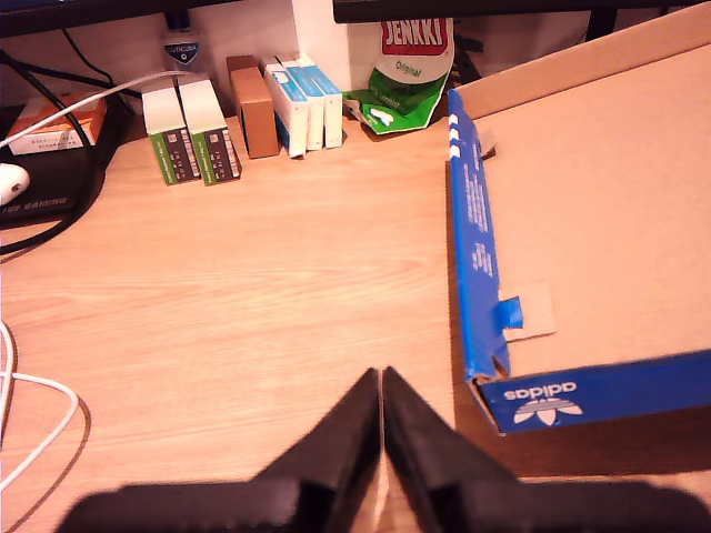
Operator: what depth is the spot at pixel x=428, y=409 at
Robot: about 10.5 centimetres
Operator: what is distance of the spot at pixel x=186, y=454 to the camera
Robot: about 24.4 centimetres
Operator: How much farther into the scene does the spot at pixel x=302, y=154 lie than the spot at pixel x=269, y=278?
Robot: about 14.5 centimetres
